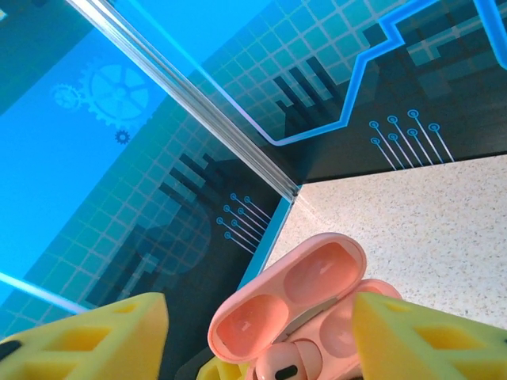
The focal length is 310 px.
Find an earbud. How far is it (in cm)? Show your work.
Position in the image: (295, 360)
Edges: (257, 360), (322, 360)
Span in pixels = 322 - 257 = 65 px
True span ≈ 2.2 cm
Distance from the camera = focal length × true span / span in pixels = 310 × 2.2 / 65 = 10.5 cm
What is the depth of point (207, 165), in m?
0.769
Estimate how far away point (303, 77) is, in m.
0.566
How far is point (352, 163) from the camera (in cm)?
69.5
